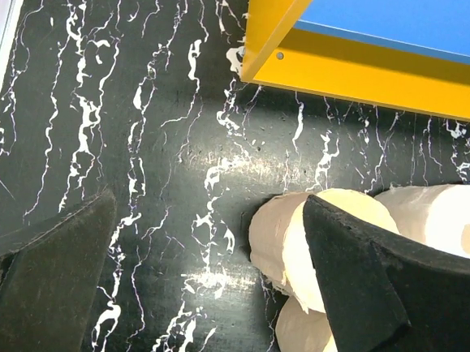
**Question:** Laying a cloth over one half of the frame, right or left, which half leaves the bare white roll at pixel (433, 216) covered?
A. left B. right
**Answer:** B.

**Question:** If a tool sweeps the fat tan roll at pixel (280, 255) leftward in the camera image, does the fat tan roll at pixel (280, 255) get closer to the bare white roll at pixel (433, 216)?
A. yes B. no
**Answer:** B.

